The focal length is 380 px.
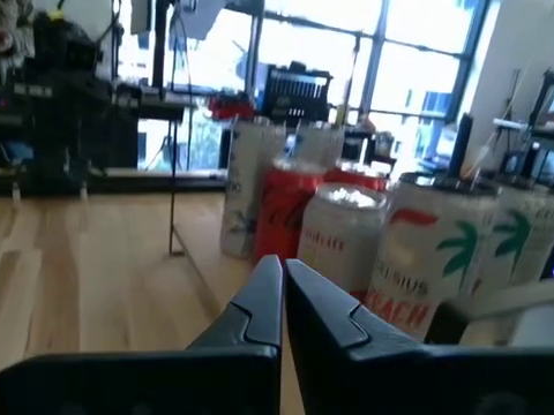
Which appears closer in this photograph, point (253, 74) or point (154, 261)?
point (154, 261)

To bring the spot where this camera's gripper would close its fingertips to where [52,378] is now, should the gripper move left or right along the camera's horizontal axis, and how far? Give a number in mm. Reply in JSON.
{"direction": "left", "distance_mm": 25}

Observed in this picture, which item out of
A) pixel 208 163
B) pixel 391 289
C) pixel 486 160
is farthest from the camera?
pixel 486 160

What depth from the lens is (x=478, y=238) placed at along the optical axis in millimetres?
213

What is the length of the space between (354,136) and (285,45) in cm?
144.7

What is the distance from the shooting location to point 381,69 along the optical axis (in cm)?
457.8

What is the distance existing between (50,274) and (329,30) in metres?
4.15

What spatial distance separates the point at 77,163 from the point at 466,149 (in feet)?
15.97

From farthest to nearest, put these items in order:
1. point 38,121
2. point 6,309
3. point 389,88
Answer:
1. point 389,88
2. point 38,121
3. point 6,309

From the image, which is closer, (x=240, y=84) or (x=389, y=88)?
(x=240, y=84)

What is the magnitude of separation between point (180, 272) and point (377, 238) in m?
0.28

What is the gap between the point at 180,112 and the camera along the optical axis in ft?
3.77

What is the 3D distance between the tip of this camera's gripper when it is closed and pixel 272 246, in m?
0.26

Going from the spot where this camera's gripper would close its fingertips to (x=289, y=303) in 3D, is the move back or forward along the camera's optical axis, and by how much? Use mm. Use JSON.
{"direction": "back", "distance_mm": 21}

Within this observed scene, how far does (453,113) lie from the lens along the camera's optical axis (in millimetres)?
5148

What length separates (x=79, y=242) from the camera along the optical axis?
50.7cm

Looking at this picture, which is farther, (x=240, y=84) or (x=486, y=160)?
(x=486, y=160)

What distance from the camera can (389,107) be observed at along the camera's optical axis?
4.79 metres

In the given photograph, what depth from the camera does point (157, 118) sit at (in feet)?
3.67

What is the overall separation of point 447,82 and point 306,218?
544.5cm

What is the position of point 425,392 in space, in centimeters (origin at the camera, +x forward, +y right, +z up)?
(3.8, 1.5, -1.9)

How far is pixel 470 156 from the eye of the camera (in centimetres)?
513.4

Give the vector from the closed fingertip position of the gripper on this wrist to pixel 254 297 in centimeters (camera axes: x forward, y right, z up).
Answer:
(-3.3, -0.9, 0.0)

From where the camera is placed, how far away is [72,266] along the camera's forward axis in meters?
0.44

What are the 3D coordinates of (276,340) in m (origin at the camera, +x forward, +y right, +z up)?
(0.061, 0.000, -0.022)

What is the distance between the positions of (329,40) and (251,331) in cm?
439.0

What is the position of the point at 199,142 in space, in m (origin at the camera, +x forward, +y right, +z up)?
(3.417, -0.722, 0.601)
